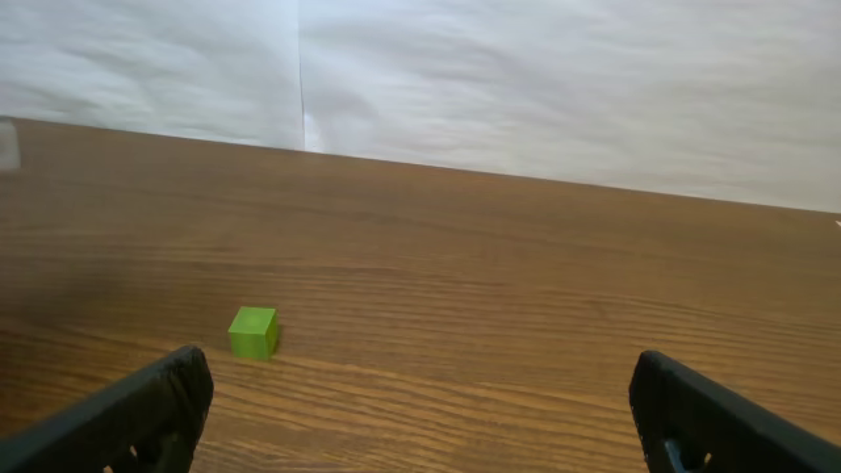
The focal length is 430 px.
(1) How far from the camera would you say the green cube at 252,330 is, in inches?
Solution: Approx. 12.1 in
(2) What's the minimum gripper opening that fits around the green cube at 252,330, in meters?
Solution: Approx. 0.032 m
